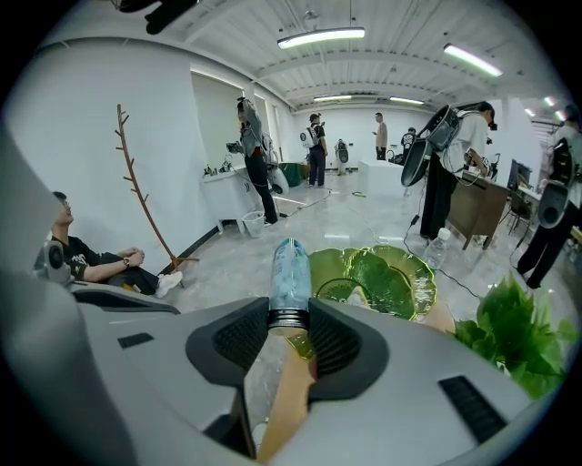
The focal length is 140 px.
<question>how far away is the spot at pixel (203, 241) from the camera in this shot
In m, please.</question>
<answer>roughly 1.72 m</answer>
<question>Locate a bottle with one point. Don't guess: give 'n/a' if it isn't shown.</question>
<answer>(288, 269)</answer>
